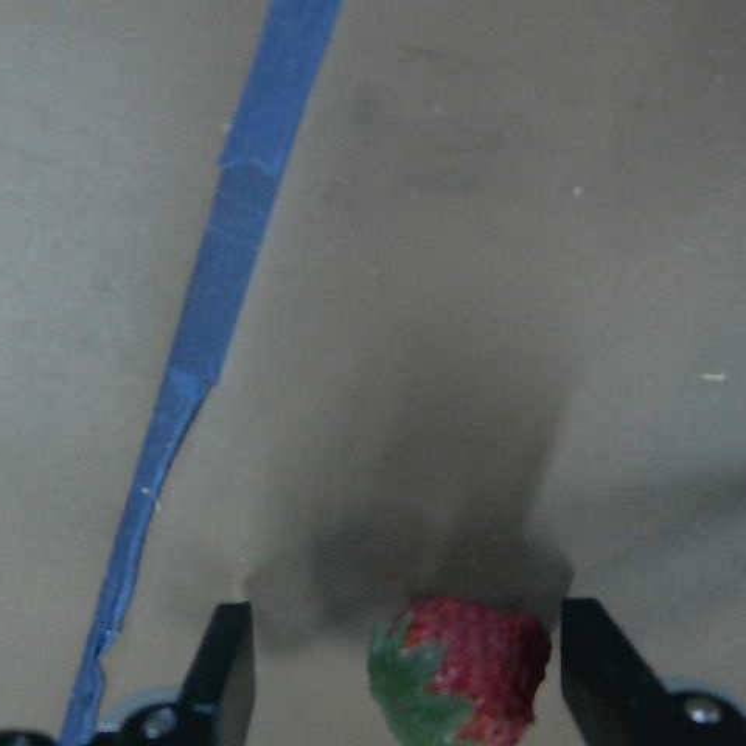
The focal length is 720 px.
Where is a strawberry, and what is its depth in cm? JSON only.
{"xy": [457, 669], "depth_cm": 13.1}
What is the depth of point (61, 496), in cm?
14.6
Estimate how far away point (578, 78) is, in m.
0.117
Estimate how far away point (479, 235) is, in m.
0.126
